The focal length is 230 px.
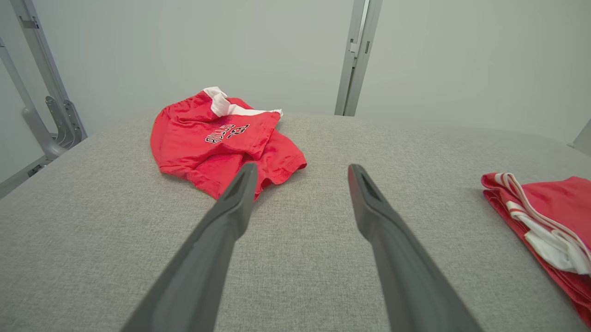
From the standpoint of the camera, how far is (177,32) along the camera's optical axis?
26.84 inches

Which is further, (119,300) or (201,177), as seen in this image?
(201,177)

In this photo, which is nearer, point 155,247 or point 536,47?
point 155,247

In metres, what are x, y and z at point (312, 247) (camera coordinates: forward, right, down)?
(0.217, 0.017, 0.087)

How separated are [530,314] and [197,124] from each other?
0.450m

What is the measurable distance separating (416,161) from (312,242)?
0.228 meters

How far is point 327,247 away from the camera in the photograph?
0.715ft

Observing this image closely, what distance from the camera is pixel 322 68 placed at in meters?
0.743

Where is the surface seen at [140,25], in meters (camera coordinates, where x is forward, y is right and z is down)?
(0.670, -0.476, -0.407)

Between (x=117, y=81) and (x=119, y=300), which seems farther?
(x=117, y=81)

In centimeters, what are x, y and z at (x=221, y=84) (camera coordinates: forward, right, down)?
(76.7, -25.2, -25.3)

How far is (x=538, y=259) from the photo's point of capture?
22.0 centimetres

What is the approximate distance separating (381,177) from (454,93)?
70.4 centimetres

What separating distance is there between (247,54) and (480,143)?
2.183 feet

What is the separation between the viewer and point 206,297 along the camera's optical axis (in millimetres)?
60

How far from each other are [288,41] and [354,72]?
0.785ft

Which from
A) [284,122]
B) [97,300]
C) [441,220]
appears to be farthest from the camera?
[284,122]

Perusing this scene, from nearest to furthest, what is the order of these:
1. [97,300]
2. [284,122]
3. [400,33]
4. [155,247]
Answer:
1. [97,300]
2. [155,247]
3. [284,122]
4. [400,33]

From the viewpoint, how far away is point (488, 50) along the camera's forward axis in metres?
0.709

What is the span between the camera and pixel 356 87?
2.563 feet

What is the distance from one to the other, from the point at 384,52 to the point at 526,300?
70.9cm

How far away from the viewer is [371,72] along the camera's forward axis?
2.468ft

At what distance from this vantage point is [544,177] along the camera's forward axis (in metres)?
0.354
